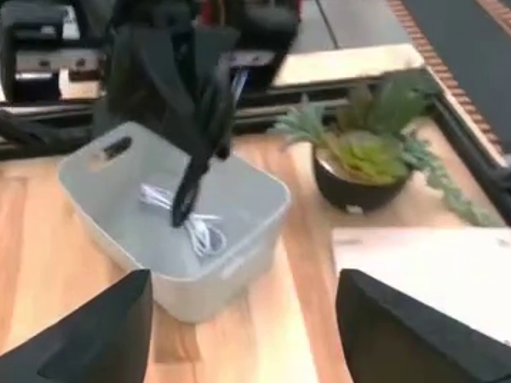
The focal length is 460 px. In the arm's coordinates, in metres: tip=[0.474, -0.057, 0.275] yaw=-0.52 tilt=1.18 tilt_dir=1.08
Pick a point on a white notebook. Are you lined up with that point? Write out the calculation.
White notebook: at (467, 270)
Going straight down, the gripper lands: below the picture
Error right in the picture ≈ 0.221 m
Error up in the picture ≈ 0.210 m
Picture right, in the arm's axes = (cos(yaw), sin(yaw)) = (cos(-0.52), sin(-0.52)) = (0.868, -0.497)
Picture up, in the arm's axes = (-sin(yaw), cos(yaw)) = (0.497, 0.868)
Move = error right × picture right + error up × picture up = 0.221 × (0.868, -0.497) + 0.210 × (0.497, 0.868) = (0.296, 0.072) m
Target = tip + move = (0.474, -0.057) + (0.296, 0.072) = (0.770, 0.015) m
Distance to move = √(0.296² + 0.072²) = 0.305 m
Lined up (within 0.02 m)? 0.305 ≥ 0.02, so no
